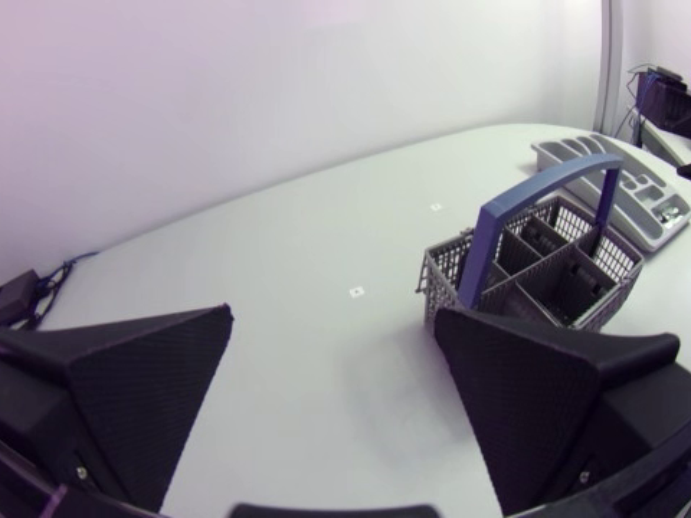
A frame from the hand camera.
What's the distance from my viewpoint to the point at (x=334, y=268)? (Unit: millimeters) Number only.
480
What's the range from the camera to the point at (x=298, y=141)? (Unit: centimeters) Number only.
67.5
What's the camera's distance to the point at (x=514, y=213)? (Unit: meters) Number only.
0.202
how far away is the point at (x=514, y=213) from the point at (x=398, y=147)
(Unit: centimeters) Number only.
63.7
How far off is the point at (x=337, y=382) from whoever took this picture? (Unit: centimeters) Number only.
34.4
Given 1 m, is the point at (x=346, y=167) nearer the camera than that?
Yes.
